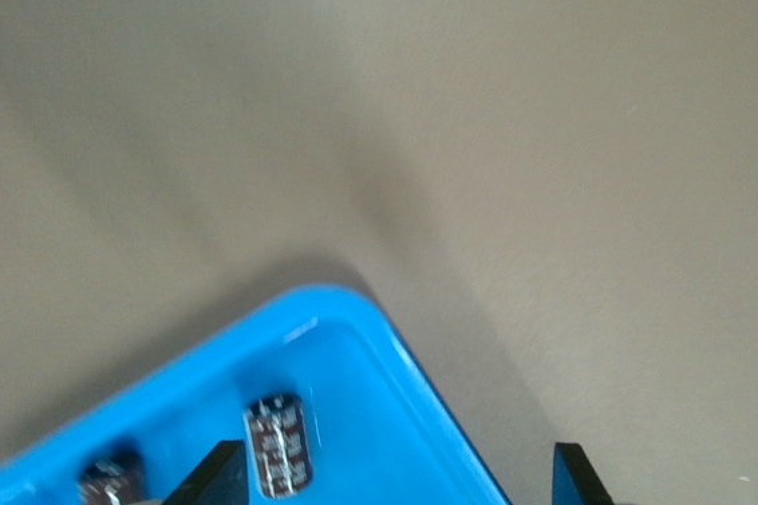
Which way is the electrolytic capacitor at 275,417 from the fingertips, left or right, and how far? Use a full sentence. The side-to-side move that centers the gripper on the electrolytic capacitor at 275,417 is 6.7 centimetres left.
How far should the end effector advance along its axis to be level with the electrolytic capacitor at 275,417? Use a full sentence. The along-axis distance from the fingertips to the electrolytic capacitor at 275,417 works out to 8.9 centimetres.
